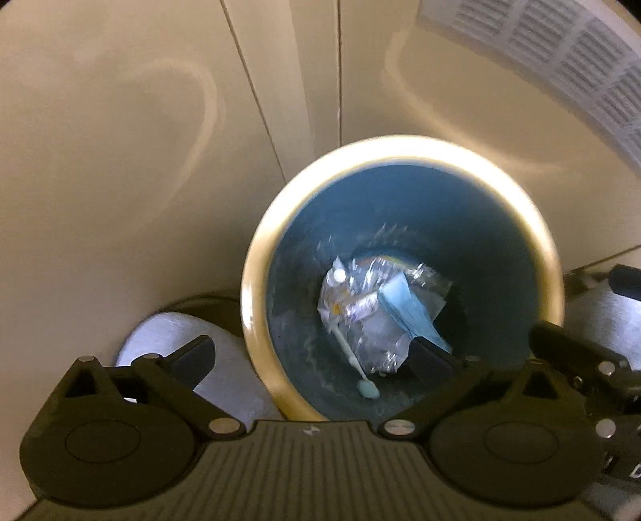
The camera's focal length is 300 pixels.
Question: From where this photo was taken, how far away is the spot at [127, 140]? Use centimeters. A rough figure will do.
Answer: Roughly 14 centimeters

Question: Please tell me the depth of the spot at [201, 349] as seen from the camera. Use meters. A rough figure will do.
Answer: Roughly 0.13 meters

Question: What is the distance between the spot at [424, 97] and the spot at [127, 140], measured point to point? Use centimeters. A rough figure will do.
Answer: Roughly 23 centimeters

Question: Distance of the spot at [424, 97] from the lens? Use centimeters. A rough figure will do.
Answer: Roughly 22 centimeters

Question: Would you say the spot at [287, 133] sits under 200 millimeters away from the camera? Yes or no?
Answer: No

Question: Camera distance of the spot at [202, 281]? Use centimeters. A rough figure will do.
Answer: Roughly 33 centimeters

